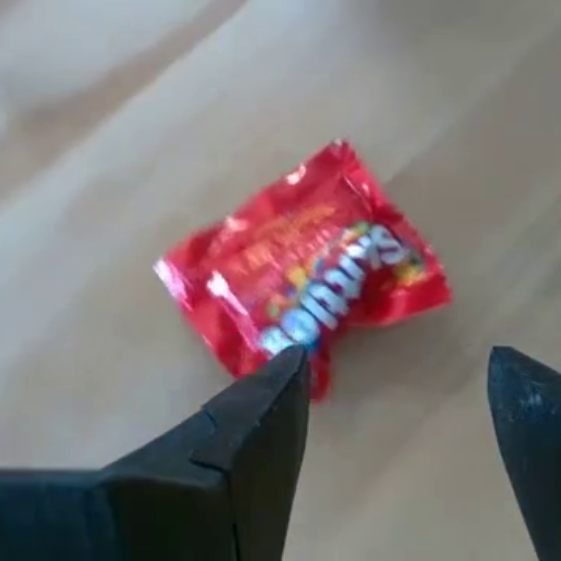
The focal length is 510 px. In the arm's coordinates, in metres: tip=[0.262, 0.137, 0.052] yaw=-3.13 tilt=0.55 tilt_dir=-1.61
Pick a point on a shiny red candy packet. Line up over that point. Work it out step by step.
Shiny red candy packet: pixel (304, 281)
Spot straight below the gripper: (382, 378)
Error right in the image: about -0.026 m
Error up in the image: about 0.030 m
Image right, in the arm's axes = (cos(yaw), sin(yaw)) = (cos(-3.13), sin(-3.13)) = (-1.000, -0.012)
Image up, in the arm's axes = (-sin(yaw), cos(yaw)) = (0.012, -1.000)
Move = error right * image right + error up * image up = -0.026 * (-1.000, -0.012) + 0.030 * (0.012, -1.000) = (0.026, -0.030) m
Target = tip + move = (0.262, 0.137) + (0.026, -0.030) = (0.288, 0.107) m
Distance to move = sqrt(0.026^2 + (-0.030)^2) = 0.040 m
Lined up already (within 0.02 m)? 0.040 >= 0.02, so no
